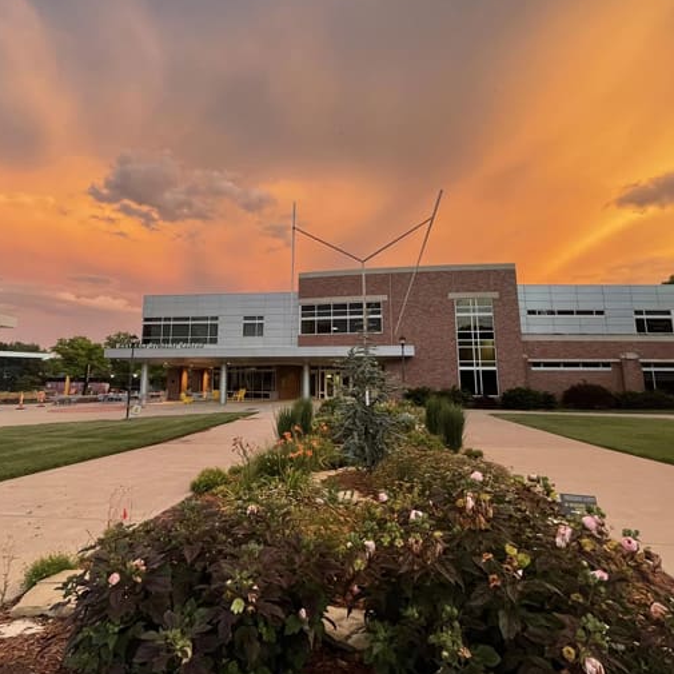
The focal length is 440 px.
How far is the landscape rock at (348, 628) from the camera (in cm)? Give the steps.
Endpoints: (323, 628), (366, 628)
Real span: about 25.5 cm
Span in pixels = 366 - 323 = 43 px
Depth = focal length * real span / span in pixels = 440 * 25.5 / 43 = 260.9 cm
